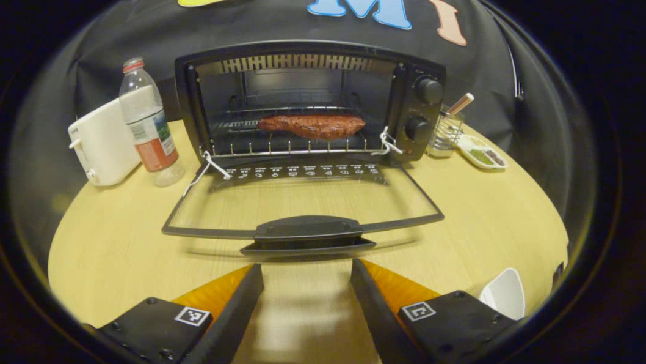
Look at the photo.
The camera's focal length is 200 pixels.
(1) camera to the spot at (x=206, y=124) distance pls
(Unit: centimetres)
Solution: 22.7
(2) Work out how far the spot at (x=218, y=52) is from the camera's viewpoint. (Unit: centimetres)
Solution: 14.6
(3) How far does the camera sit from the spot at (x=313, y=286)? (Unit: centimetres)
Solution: 15.7
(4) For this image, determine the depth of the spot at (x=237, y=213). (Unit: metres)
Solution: 0.219
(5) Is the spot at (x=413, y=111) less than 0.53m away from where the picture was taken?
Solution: yes
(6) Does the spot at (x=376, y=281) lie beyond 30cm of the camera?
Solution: no
